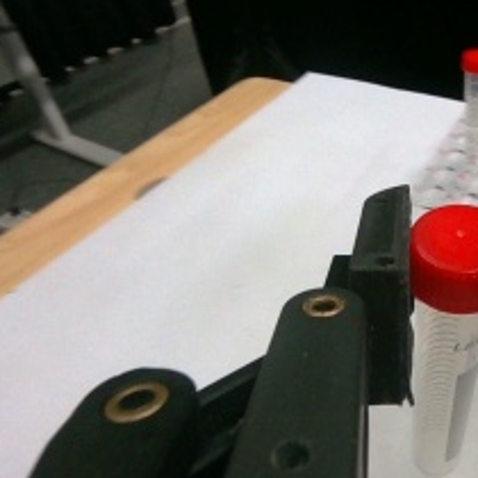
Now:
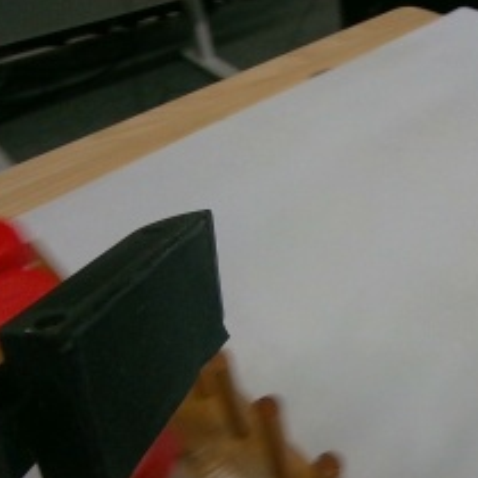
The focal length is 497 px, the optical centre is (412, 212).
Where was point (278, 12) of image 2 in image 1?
[142, 71]
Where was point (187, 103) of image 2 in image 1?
out of view
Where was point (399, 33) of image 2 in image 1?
[242, 115]
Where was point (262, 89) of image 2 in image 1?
[76, 225]
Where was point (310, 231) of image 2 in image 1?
hidden
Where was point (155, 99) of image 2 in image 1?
[7, 195]
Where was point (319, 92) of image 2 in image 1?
[142, 222]
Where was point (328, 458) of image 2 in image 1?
out of view
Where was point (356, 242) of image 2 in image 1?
hidden
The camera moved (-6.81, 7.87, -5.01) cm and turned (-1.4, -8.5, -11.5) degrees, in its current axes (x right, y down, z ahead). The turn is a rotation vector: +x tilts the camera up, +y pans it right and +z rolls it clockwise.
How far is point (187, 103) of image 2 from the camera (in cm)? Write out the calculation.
Match in image 1: out of view, so can't triangulate
Depth by eye ≈ 50.6 cm
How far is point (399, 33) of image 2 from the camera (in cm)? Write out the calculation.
Match in image 1: (242, 115)
Lens distortion: small
Without the rotation = (242, 115) rotated by (1.4, 8.5, 11.5) degrees = (343, 82)
Parallax in x = 343 - 399 = -56 px
Pixels from centre = 343 - 412 = -69 px
Depth = (focal length * move right - pixels from centre * move ahead) / parallax = (497 * (-6.81) - (-69) * (-5.01)) / (-56) = (-3384.57 - 345.69) / (-56) = -3730.26 / (-56) = 66.6 cm
